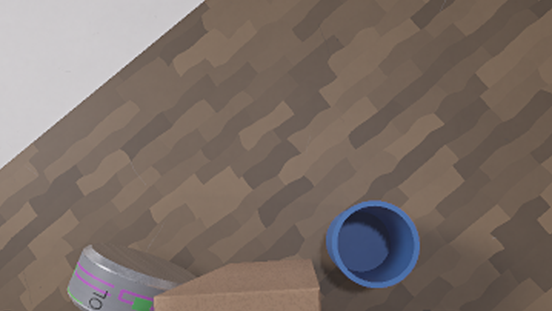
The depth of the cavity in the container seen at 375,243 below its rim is 7.1 cm.
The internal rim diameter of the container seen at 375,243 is 4.6 cm.
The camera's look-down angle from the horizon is 79°.
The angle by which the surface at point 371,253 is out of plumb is 90°.
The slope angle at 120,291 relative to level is 7°.
